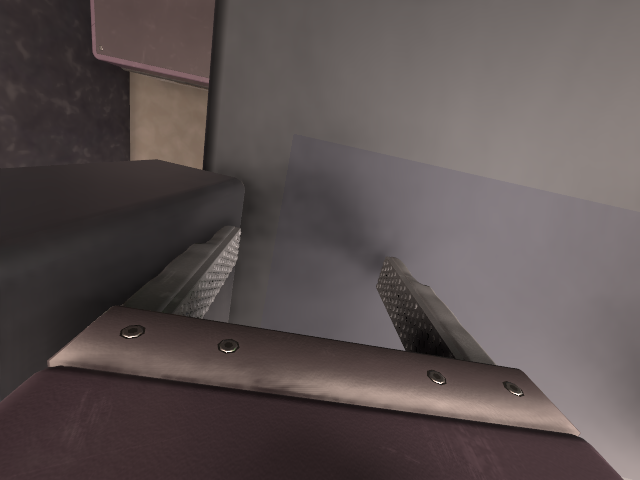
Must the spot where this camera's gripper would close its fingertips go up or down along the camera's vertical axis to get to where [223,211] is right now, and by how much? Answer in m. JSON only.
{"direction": "up", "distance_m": 0.029}

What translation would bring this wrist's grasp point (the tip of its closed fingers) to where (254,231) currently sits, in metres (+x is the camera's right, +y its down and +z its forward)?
(-0.043, -0.019, 0.023)

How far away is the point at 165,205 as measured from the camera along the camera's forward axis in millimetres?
113

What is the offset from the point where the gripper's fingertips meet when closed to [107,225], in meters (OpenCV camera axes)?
(-0.059, -0.017, -0.099)

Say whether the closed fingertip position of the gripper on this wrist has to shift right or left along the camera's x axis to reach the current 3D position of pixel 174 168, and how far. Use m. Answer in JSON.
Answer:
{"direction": "left", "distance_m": 0.084}

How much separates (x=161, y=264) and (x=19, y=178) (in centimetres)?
5.5

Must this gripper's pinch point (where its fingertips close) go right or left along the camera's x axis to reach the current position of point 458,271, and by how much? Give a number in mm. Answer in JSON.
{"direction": "right", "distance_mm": 104}

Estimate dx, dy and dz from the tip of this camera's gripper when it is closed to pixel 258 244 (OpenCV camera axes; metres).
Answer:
(-0.040, -0.009, 0.026)

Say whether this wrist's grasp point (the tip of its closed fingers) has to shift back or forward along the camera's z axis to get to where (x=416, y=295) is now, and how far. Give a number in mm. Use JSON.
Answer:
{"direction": "back", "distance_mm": 47}

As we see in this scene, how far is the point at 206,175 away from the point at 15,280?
12.4 centimetres

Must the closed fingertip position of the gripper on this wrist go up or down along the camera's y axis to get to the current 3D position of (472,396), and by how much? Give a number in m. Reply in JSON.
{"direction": "down", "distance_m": 0.024}

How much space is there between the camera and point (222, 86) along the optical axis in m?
0.181

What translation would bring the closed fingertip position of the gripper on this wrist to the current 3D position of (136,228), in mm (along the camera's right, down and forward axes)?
(-57, -16, -89)

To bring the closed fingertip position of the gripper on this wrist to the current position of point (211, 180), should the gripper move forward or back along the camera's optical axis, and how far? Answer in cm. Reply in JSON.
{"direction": "back", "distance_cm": 2.0}

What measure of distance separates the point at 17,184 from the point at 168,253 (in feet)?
0.166

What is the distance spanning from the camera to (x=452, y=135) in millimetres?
175

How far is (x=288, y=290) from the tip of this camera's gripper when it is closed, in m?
0.048

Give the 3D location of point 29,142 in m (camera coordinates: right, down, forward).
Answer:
(-0.697, -0.234, 0.682)

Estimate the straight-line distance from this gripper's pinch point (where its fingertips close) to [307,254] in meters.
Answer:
0.025

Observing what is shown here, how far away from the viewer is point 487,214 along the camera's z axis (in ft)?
0.614
